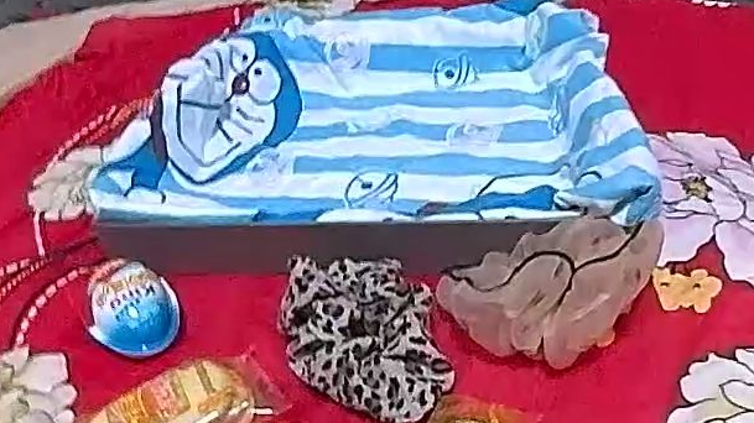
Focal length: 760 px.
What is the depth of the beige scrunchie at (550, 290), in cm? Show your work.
True size ≈ 9.4 cm
Edge pixels: (472, 338), (660, 244)
Size in the image = √((660 − 472)² + (338 − 244)²) = 210 px
Depth = focal length × true size / size in the image = 760 × 9.4 / 210 = 34.0 cm
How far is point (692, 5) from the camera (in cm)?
65.4
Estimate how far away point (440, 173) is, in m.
0.48
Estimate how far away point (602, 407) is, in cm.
33.1
